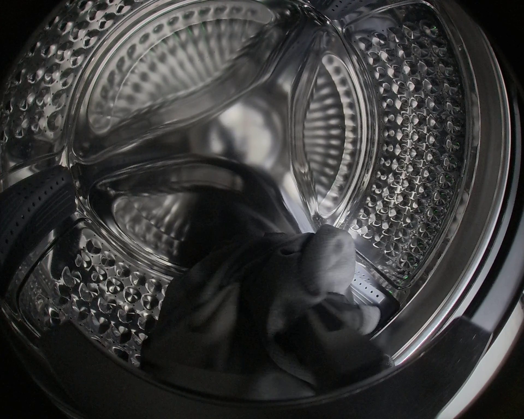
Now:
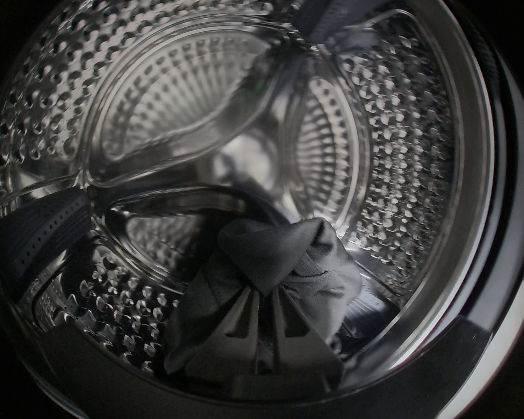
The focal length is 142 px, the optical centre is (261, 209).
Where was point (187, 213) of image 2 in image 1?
[179, 190]
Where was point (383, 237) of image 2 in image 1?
[386, 227]
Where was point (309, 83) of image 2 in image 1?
[320, 59]
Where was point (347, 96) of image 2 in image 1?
[359, 77]
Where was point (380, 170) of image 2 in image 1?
[387, 157]
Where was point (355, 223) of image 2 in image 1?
[357, 210]
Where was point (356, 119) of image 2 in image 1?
[366, 101]
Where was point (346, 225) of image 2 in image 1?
[347, 212]
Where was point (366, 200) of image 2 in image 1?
[371, 187]
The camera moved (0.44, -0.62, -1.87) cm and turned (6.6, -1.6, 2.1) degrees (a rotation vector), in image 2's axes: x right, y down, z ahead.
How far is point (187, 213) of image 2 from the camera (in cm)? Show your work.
Match in image 1: (179, 190)
Lens distortion: too large to triangulate
Estimated depth ≈ 17.5 cm
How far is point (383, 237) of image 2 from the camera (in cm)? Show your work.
Match in image 1: (386, 227)
Lens distortion: too large to triangulate
Estimated depth ≈ 20.8 cm
